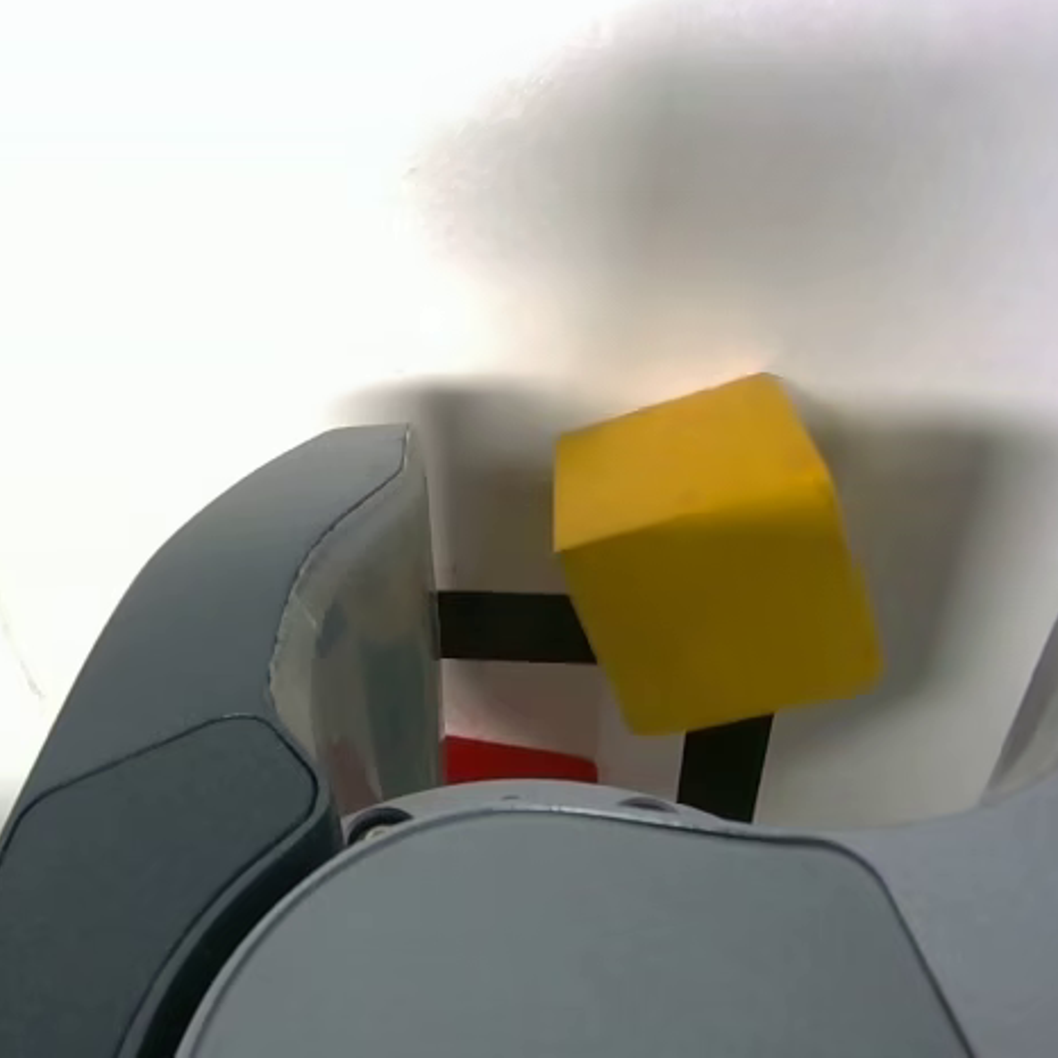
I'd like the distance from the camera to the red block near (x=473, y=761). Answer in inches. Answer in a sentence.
The z-distance from the camera to the red block near (x=473, y=761) is 8.3 inches.
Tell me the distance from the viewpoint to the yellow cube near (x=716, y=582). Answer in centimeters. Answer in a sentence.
The estimated depth of the yellow cube near (x=716, y=582) from the camera is 13.3 centimeters.
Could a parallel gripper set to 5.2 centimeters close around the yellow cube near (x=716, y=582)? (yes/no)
Yes.
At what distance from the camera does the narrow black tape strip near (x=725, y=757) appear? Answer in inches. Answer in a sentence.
Looking through the camera, the narrow black tape strip near (x=725, y=757) is about 8.0 inches away.
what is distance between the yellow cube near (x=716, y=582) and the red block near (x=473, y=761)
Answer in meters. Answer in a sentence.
Taking depth into account, the yellow cube near (x=716, y=582) and the red block near (x=473, y=761) are 0.097 meters apart.
